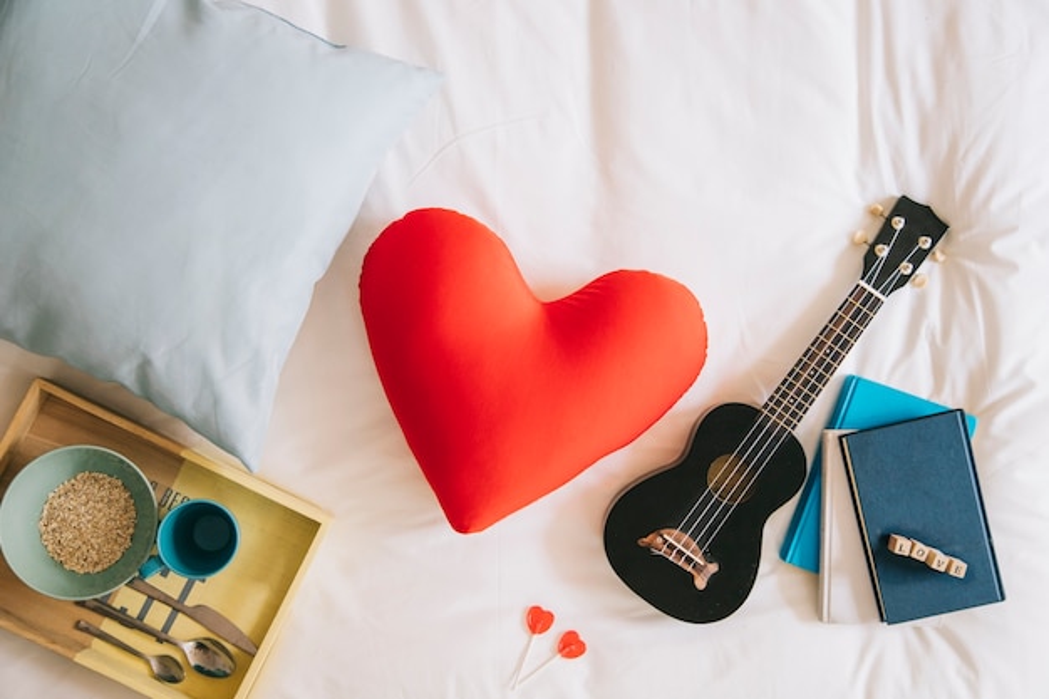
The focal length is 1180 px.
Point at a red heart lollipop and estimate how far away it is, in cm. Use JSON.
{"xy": [535, 629], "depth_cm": 122.7}
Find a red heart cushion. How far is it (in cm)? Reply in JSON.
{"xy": [515, 361], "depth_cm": 115.4}
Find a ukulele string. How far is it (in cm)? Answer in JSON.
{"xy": [775, 423], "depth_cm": 123.0}
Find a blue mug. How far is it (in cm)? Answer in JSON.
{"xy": [195, 540], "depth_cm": 121.2}
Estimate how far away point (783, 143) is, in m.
1.244
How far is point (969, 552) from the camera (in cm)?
121.7
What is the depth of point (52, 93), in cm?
107.5
